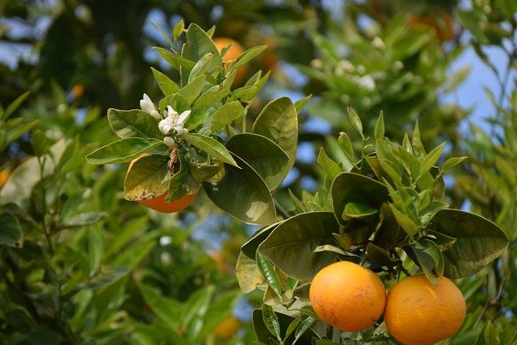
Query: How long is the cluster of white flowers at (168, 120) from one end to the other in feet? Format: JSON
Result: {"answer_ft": 0.2}
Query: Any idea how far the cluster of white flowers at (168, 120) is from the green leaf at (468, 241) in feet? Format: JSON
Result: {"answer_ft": 1.1}
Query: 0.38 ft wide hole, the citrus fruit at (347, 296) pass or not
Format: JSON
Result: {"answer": true}
